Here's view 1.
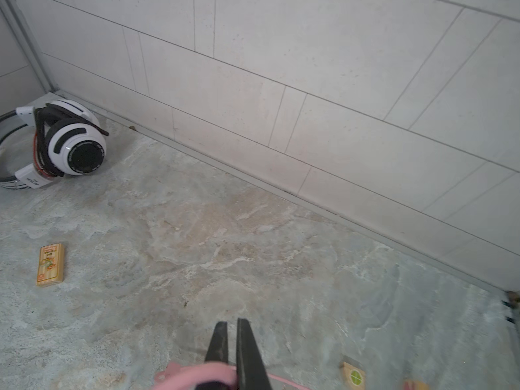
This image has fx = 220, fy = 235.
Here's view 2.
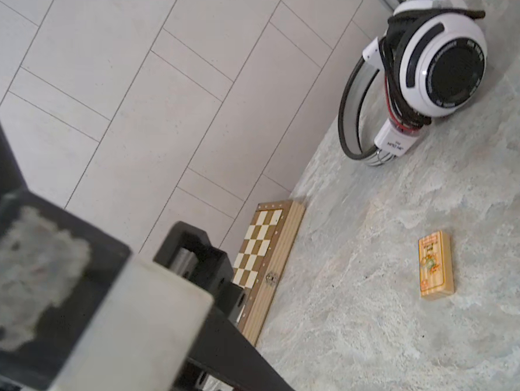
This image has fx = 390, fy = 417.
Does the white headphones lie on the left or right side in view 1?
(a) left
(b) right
a
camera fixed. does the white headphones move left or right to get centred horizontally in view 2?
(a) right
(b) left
b
